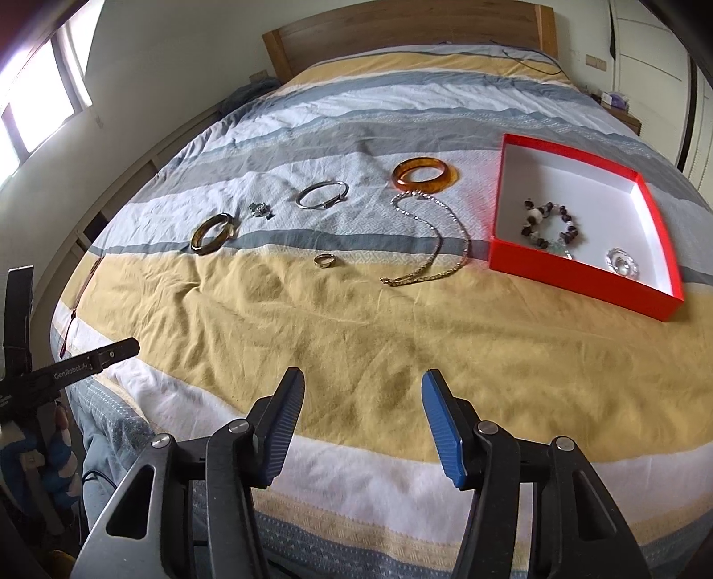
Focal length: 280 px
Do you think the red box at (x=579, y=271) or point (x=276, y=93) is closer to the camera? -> red box at (x=579, y=271)
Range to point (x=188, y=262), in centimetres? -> 32.2
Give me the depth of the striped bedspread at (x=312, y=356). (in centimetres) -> 19.6
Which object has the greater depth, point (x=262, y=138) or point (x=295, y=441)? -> point (x=262, y=138)
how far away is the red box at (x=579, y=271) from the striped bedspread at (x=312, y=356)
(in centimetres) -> 21.6
